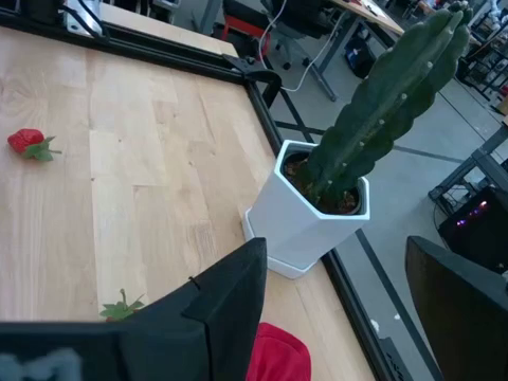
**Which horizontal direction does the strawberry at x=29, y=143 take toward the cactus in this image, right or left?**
right

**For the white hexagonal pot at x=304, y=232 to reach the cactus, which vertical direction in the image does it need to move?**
up

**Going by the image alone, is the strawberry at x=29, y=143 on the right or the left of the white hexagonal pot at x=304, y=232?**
left

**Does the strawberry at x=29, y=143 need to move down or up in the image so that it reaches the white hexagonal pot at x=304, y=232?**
down

